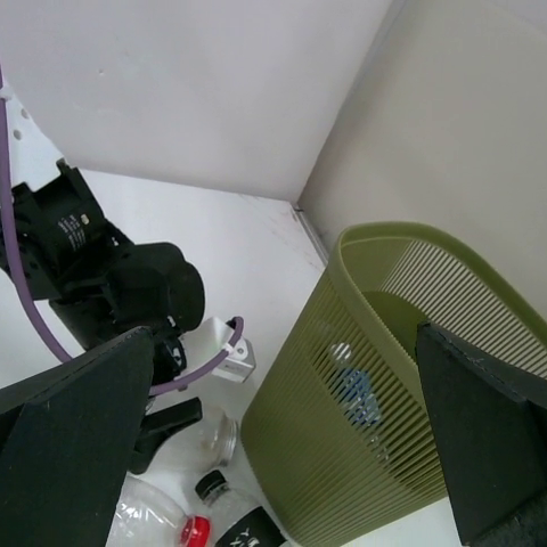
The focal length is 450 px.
From the hand's current position, the bottle located at column 242, row 523 is to the left.
The gripper's remaining advance to be level with the bottle located at column 242, row 523 is 1.3 cm.
The side of the gripper that the lid located at column 213, row 479 is on is the left.
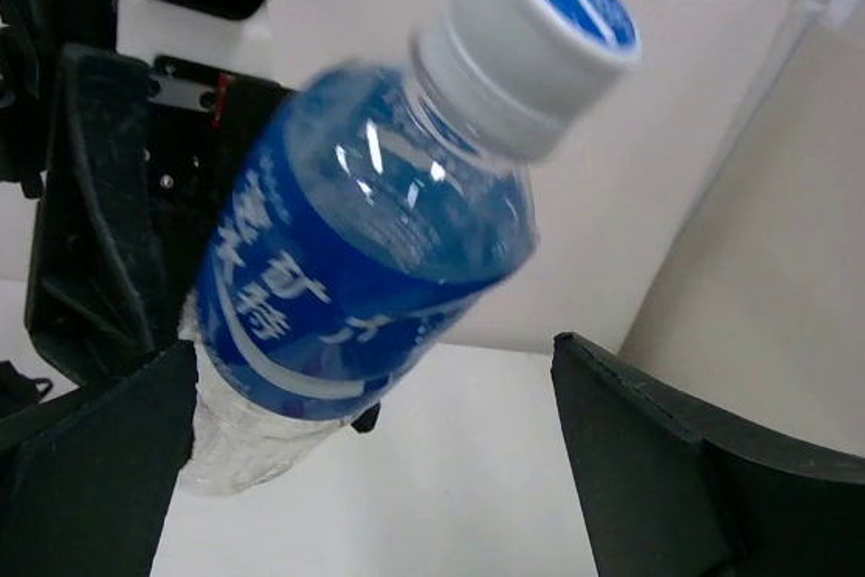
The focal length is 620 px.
From the hand's current position, the white cap located at column 534, row 38 is to the right.
The gripper's remaining advance to be level with the white cap located at column 534, row 38 is 2.3 cm.
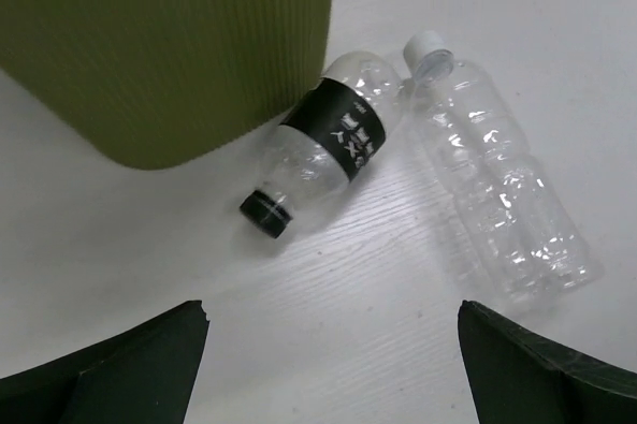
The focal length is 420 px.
From the hand's current position, the white cap located at column 425, row 42 is to the right.
The gripper's remaining advance to be level with the black label located at column 333, row 115 is 14.9 cm.
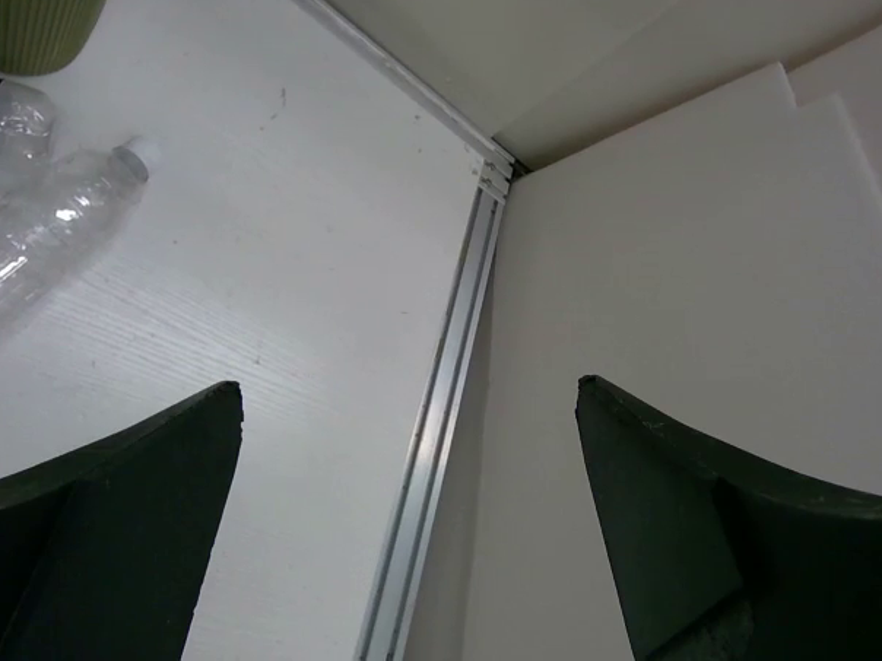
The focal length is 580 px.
From the hand's current position, the white cap located at column 145, row 149 is to the left.
The gripper's remaining advance to be level with the white cap located at column 145, row 149 is 31.3 cm.
